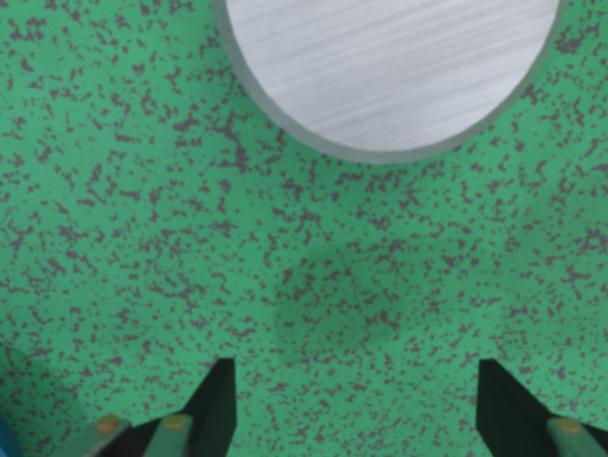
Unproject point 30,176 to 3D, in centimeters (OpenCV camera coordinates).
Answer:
(-9.0, -1.7, 15.4)

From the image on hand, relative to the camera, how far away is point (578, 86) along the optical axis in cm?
14.6

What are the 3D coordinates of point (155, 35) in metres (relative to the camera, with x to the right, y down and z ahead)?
(-0.044, -0.058, 0.141)

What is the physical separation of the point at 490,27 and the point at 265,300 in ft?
0.363

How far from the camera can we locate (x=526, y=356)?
0.577ft

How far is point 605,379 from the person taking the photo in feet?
0.589

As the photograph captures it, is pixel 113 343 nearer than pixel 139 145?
No

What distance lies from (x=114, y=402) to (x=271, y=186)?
108mm

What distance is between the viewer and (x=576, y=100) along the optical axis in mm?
147

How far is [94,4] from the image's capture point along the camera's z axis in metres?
0.138

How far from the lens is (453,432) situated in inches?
7.36

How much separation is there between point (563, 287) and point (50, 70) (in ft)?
0.617

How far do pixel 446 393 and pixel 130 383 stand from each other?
0.125 meters

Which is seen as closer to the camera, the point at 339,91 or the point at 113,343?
the point at 339,91

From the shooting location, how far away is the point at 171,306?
168mm

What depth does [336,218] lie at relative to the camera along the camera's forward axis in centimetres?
15.8
